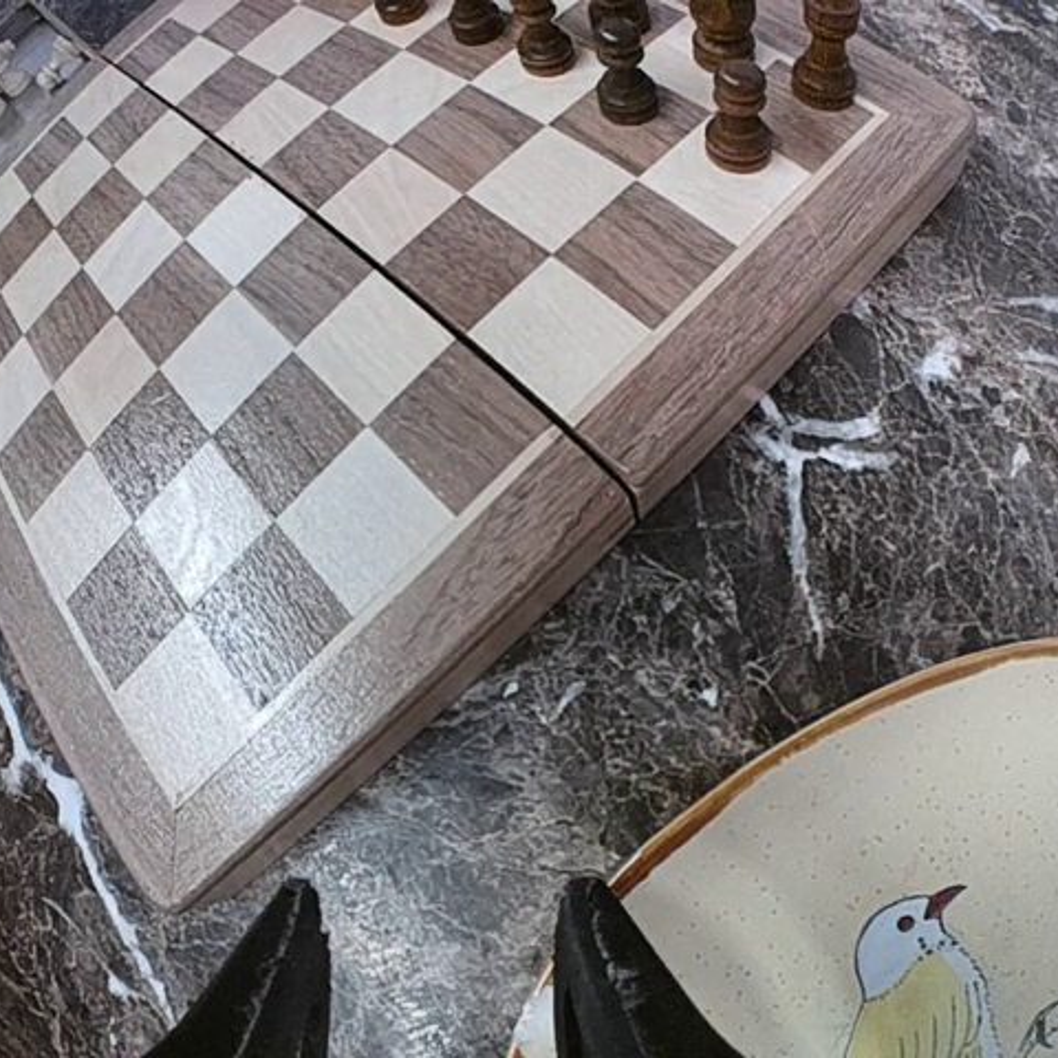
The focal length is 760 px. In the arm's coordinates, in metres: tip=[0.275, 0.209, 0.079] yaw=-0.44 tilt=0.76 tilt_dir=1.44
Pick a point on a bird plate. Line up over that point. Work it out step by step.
Bird plate: at (926, 880)
Going straight down, the gripper lands at: (529, 844)
Offset right in the image ~ 0.086 m
Offset up in the image ~ -0.011 m
Image right, in the arm's axes = (cos(yaw), sin(yaw)) = (cos(-0.44), sin(-0.44)) = (0.905, -0.426)
Image up, in the arm's axes = (-sin(yaw), cos(yaw)) = (0.426, 0.905)
Move = offset right * image right + offset up * image up = 0.086 * (0.905, -0.426) + (-0.011) * (0.426, 0.905) = (0.073, -0.047) m
Goal = tip + move = (0.275, 0.209) + (0.073, -0.047) = (0.348, 0.162) m
Distance to move = sqrt(0.073**2 + (-0.047)**2) = 0.087 m
Already lined up (within 0.02 m)? 0.087 >= 0.02, so no
